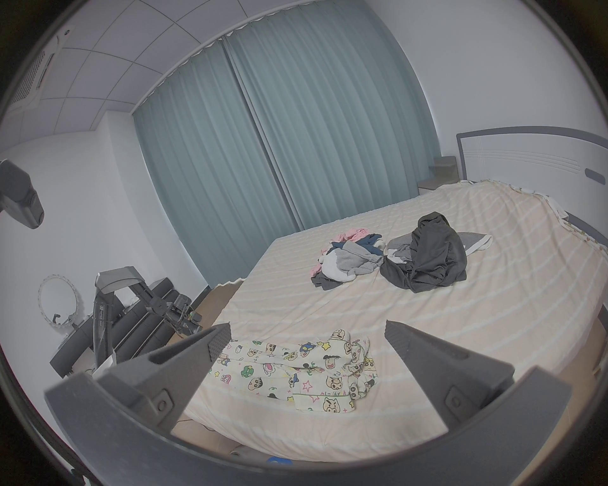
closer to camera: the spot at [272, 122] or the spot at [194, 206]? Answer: spot at [272, 122]
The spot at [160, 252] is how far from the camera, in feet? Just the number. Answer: 5.3
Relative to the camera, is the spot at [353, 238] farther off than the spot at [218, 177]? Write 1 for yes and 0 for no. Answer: 0
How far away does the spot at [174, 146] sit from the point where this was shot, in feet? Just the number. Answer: 4.8
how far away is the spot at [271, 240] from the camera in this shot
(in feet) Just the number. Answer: 6.2
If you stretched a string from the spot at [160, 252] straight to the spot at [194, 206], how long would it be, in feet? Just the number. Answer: 2.4
